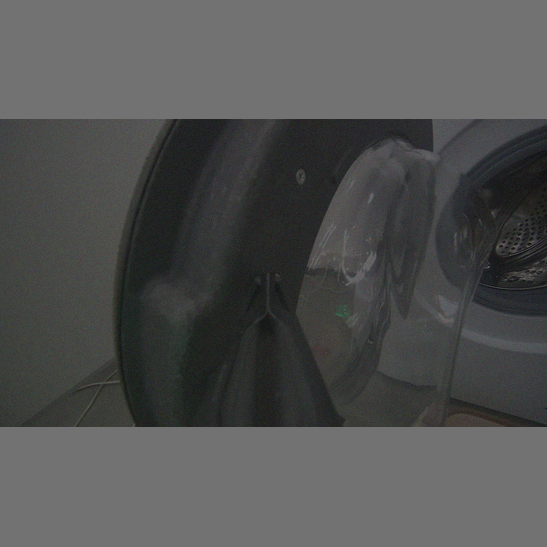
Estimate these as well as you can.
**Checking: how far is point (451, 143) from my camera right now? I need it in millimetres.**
336 mm

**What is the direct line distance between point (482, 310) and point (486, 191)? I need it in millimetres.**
248 mm

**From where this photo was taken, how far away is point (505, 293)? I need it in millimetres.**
414 mm

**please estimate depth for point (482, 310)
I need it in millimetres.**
424 mm

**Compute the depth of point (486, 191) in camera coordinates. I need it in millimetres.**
349 mm

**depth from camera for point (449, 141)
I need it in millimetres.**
335 mm

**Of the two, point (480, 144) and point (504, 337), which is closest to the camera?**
point (480, 144)

